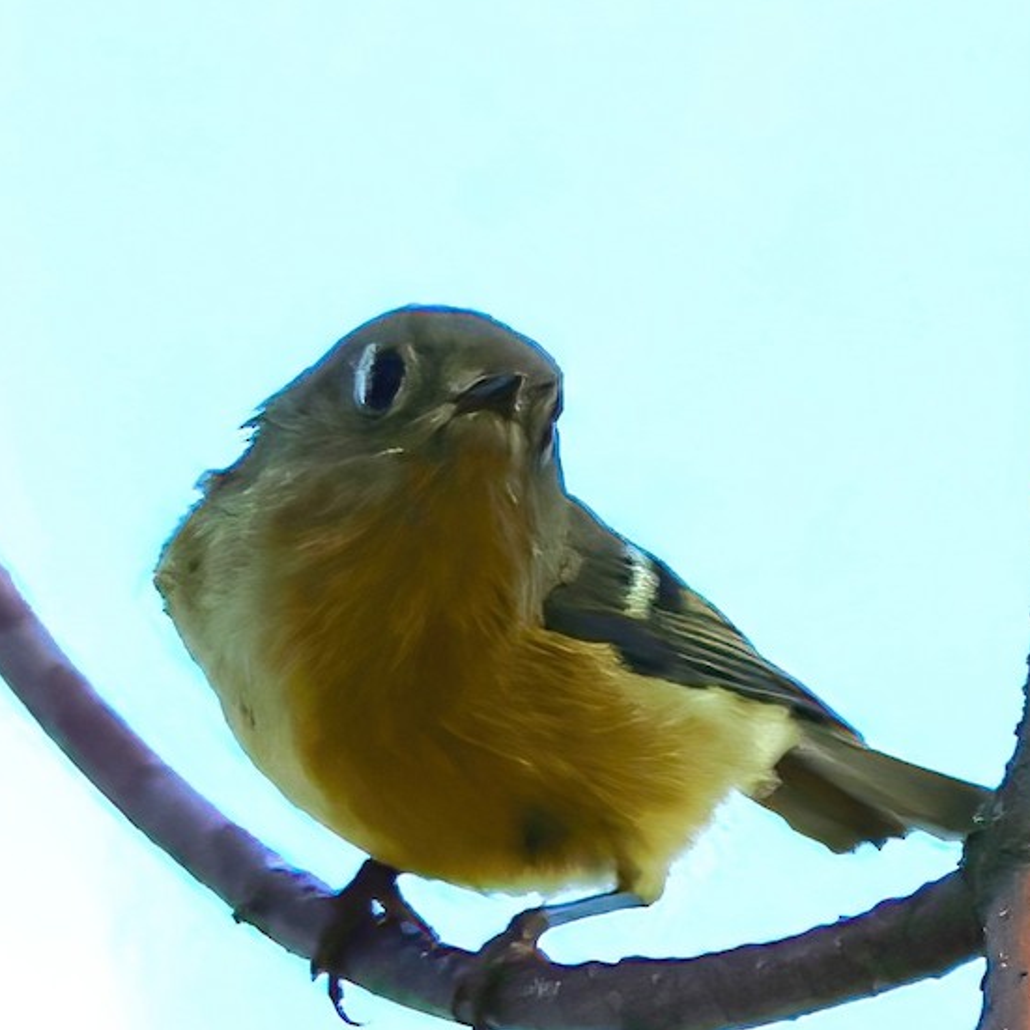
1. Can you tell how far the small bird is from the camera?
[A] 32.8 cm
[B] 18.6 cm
[A] 32.8 cm
